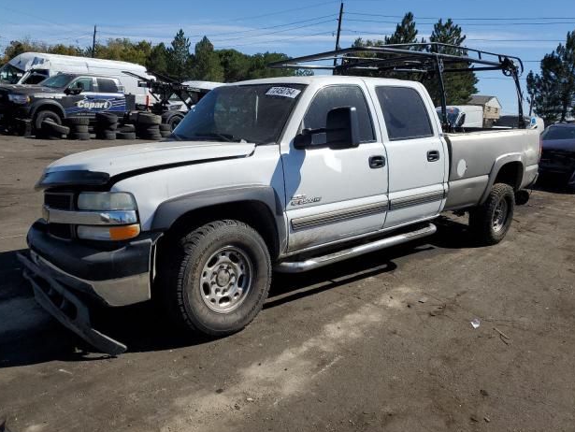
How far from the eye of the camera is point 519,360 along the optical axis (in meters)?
3.62

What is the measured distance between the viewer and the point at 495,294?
4890mm

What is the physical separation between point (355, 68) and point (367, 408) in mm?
5285

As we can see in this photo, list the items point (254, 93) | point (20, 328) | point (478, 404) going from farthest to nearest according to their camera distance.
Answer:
1. point (254, 93)
2. point (20, 328)
3. point (478, 404)

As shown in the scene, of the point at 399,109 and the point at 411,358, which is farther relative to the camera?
the point at 399,109

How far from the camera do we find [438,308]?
4493 mm

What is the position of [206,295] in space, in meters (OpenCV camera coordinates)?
(-0.58, 0.57, 3.66)

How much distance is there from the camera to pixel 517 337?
4.00m

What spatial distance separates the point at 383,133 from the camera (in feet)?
15.5

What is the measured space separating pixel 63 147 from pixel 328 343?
13831mm

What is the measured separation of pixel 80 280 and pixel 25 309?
128 centimetres

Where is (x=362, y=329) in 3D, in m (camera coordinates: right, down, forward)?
(0.59, 0.89, 4.00)

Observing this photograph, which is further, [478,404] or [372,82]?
[372,82]

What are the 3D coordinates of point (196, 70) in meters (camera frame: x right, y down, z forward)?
(-11.80, -18.92, 66.73)

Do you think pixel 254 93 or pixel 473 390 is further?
pixel 254 93

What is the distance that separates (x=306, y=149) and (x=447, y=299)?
1945mm

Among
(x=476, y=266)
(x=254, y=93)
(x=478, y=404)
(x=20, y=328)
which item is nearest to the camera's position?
(x=478, y=404)

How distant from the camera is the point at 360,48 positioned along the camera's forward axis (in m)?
4.41

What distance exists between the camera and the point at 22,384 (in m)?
3.07

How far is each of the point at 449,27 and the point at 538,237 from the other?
42.4 meters

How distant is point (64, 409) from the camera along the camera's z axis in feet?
9.36

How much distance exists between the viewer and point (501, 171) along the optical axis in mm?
6588

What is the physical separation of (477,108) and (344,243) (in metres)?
18.7
